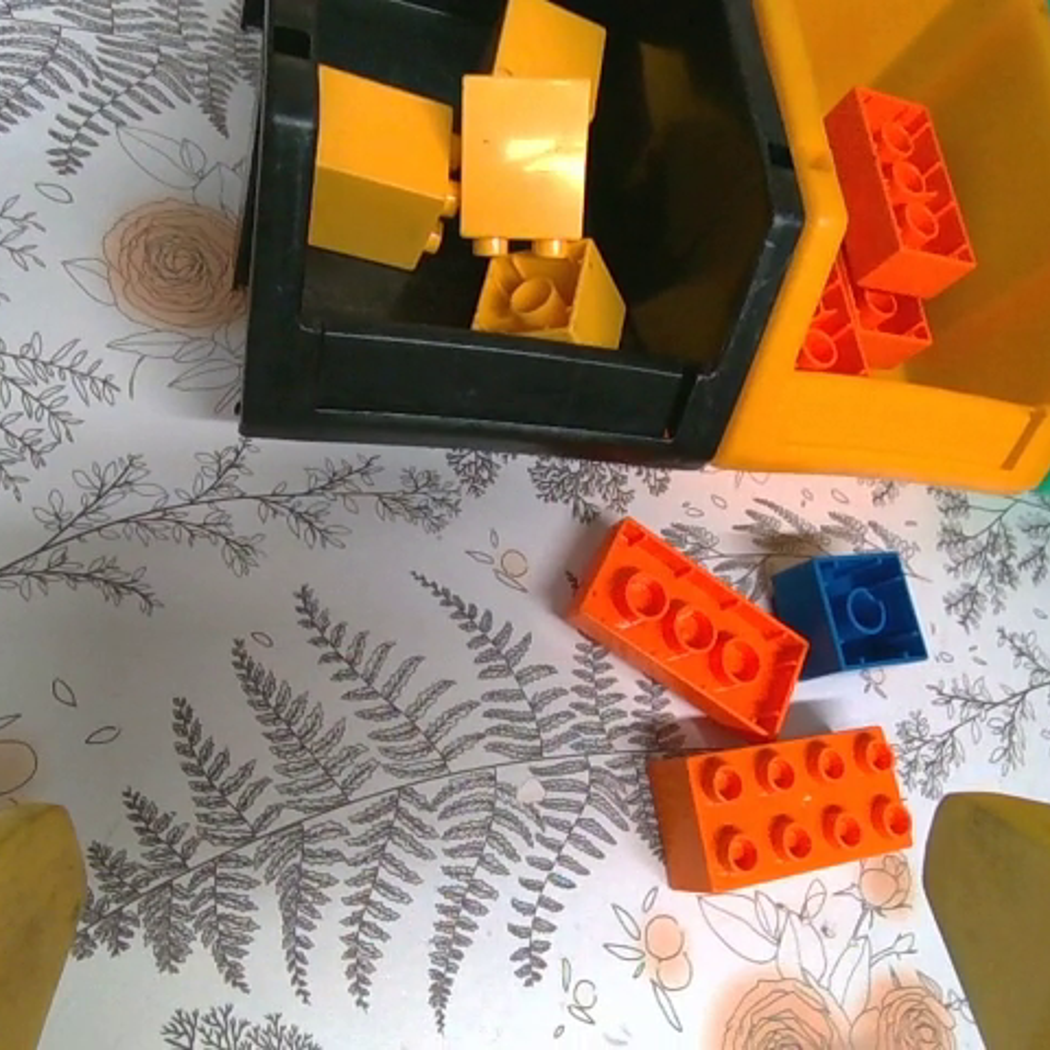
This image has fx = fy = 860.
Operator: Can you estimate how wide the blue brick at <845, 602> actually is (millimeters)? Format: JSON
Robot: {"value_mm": 37}
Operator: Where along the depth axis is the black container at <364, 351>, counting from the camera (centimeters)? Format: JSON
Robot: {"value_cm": 18.3}
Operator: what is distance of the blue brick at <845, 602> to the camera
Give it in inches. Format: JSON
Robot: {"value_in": 9.2}
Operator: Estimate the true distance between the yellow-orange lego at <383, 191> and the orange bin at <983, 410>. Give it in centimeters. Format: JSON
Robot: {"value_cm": 18.1}
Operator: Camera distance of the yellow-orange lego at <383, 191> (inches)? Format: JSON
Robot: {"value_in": 8.4}
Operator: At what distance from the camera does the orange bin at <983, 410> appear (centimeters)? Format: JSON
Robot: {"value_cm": 24.6}
